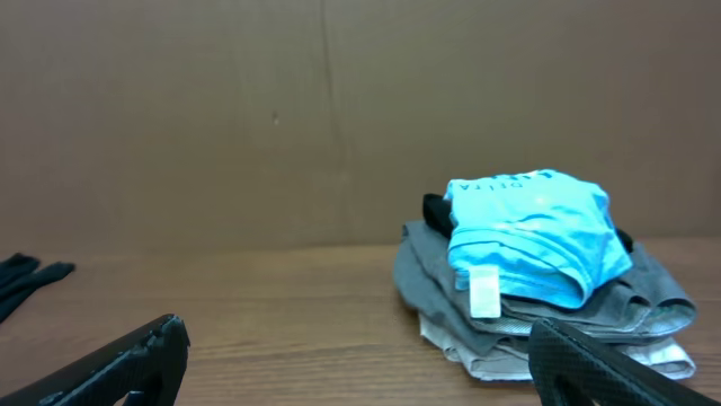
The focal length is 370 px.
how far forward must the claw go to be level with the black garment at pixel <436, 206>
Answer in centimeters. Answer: About 38.3 centimeters
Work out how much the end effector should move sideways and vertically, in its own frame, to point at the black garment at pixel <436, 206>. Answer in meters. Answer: 0.106 meters right / 0.144 meters down
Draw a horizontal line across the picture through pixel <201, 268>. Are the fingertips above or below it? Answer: Below
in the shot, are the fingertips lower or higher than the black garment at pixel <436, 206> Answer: Lower
